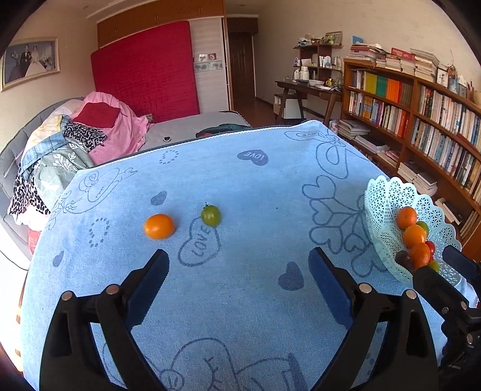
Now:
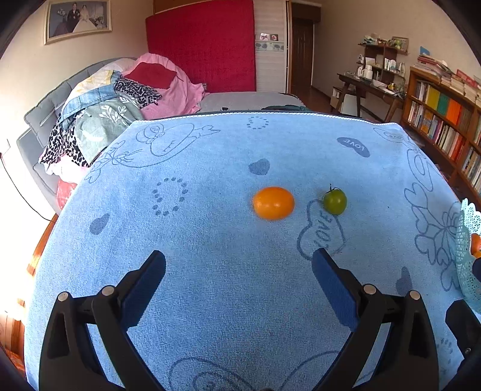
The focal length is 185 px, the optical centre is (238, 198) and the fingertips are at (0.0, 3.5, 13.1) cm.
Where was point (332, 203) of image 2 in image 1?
[206, 218]
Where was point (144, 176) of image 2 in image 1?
[83, 219]
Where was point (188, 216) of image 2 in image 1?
[108, 244]
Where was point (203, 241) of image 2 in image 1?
[117, 261]
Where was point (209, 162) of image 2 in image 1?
[124, 201]
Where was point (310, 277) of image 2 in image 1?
[186, 279]
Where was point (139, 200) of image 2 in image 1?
[80, 238]
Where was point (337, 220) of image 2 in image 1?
[216, 230]
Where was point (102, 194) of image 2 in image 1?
[58, 237]
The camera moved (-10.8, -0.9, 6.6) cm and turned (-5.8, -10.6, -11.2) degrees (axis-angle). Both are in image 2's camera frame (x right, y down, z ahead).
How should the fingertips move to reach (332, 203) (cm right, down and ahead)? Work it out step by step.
In image 1: (206, 218)
Lens distortion: too large to triangulate
Depth ≈ 19.2 cm
Right of the camera ≈ 10.7 cm
Down from the camera ≈ 0.5 cm
Offset = (right, down, depth) − fingertips = (10.7, 0.5, 19.2) − (0.0, 3.5, 13.1) = (10.7, -3.0, 6.1) cm
Would the fingertips close on that exact spot? no
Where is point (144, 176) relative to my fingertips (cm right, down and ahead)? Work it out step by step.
In image 1: (83, 219)
Lens distortion: too large to triangulate
Depth ≈ 25.5 cm
Right of the camera ≈ -14.4 cm
Down from the camera ≈ -3.4 cm
Offset = (right, down, depth) − fingertips = (-14.4, -3.4, 25.5) − (0.0, 3.5, 13.1) = (-14.4, -6.9, 12.4) cm
Would the fingertips close on that exact spot? no
